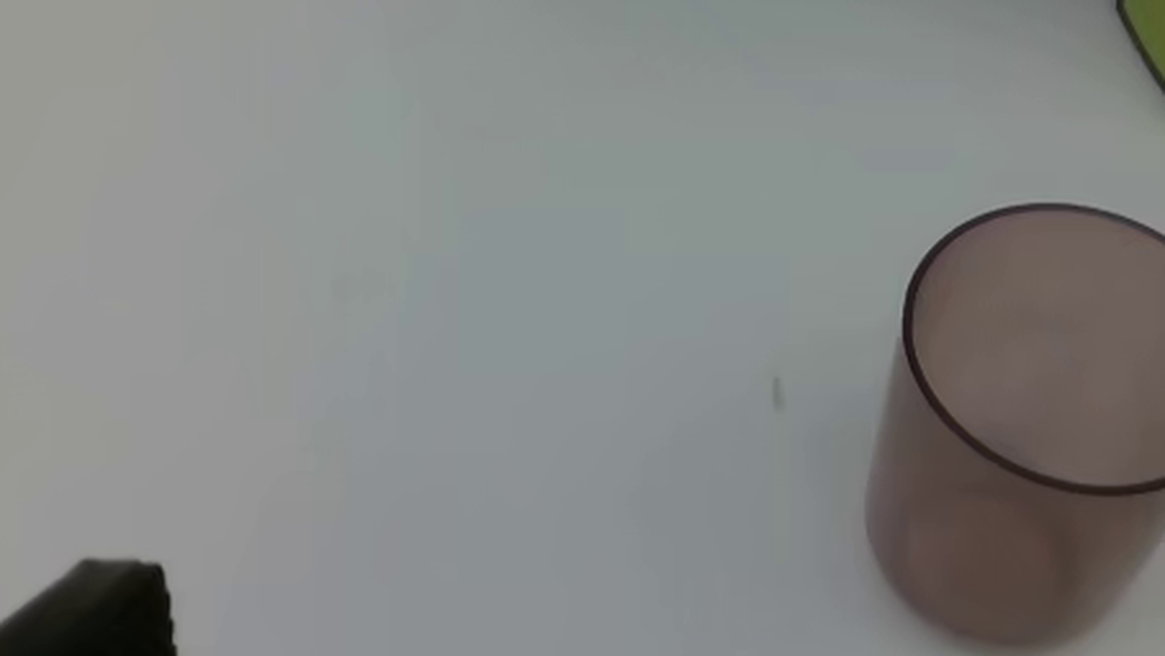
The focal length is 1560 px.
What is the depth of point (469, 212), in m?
0.451
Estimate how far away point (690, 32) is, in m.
0.498
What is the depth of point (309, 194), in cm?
45.4
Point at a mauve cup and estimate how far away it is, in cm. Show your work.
Location: (1073, 366)
Edge pixels: (899, 590), (1161, 237)
Span in pixels = sqrt((1161 - 899)**2 + (590 - 237)**2) = 440 px
Actual span ~ 10.3 cm
Depth = focal length * actual span / span in pixels = 1560 * 10.3 / 440 = 36.5 cm
